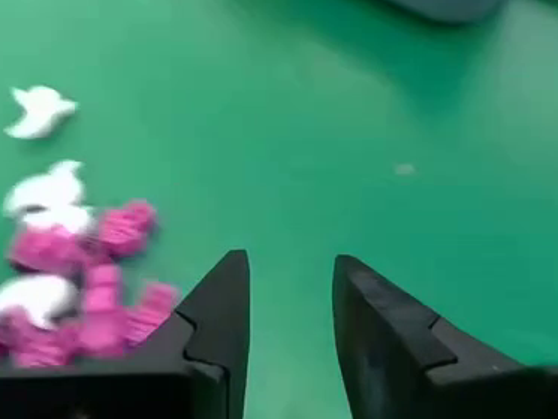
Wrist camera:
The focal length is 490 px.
Input: Tell me how far into the scene pixel (133, 235) sits, measured from the camera. Roughly is fine.
Output: 0.19 m.
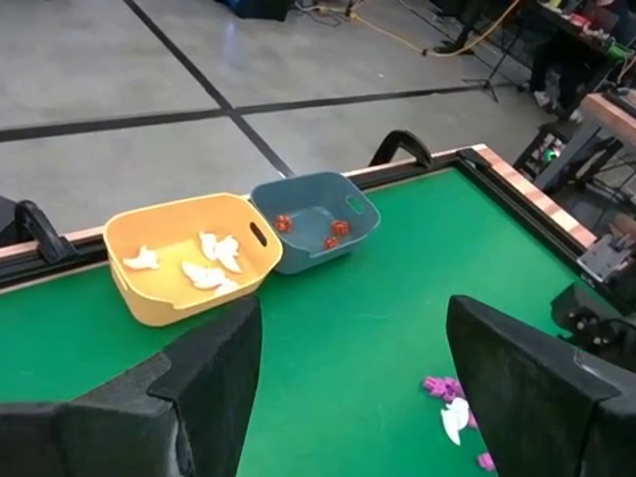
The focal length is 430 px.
Input: Tell me how far into the scene pixel (592, 133) sits, measured from the camera. Roughly is fine.
Output: 1.36 m.
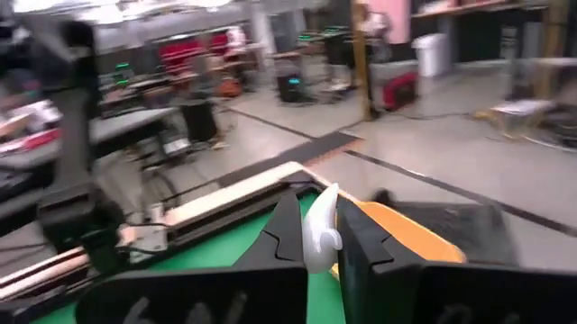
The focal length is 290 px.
Input: Tell me how far into the scene pixel (469, 42) sits, measured from the camera. Roughly is fine.
Output: 3.52 m.
